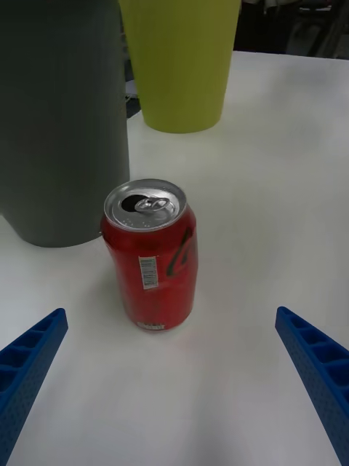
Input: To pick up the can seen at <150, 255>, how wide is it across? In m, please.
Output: 0.060
